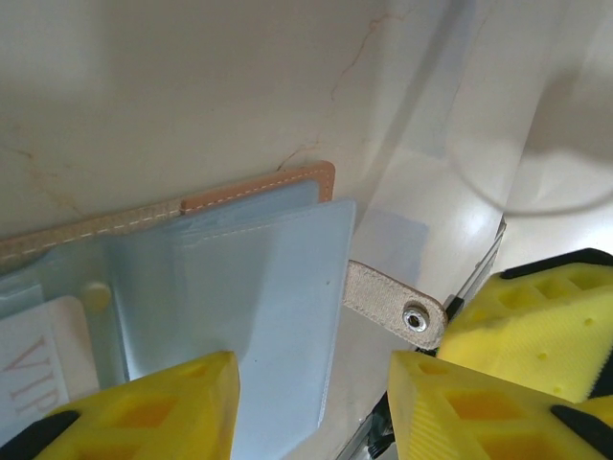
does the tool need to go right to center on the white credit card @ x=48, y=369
no

